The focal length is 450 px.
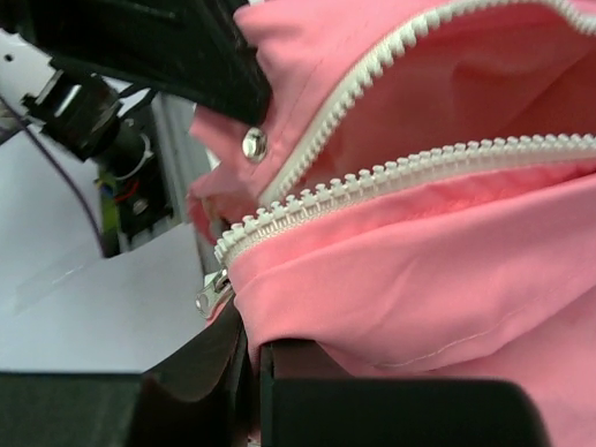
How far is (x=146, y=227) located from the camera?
0.508 metres

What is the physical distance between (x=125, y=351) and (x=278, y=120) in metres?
0.376

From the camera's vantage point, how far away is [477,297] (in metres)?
0.123

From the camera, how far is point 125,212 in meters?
0.533

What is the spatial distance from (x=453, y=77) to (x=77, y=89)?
1.349ft

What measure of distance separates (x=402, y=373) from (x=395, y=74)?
0.085 m

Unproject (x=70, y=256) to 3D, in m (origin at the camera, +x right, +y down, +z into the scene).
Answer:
(-0.282, 0.041, 0.547)

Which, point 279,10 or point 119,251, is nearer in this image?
point 279,10

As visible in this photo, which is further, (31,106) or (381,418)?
(31,106)

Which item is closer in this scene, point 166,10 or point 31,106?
point 166,10

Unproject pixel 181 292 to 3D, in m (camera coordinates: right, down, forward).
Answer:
(-0.116, 0.068, 0.443)

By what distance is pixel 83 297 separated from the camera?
0.503 m

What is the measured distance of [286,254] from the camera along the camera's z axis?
11.2cm

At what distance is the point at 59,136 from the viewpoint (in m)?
0.448

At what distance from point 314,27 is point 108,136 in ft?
1.407

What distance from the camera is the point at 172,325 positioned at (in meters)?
0.429

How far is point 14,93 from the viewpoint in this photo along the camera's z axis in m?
0.426

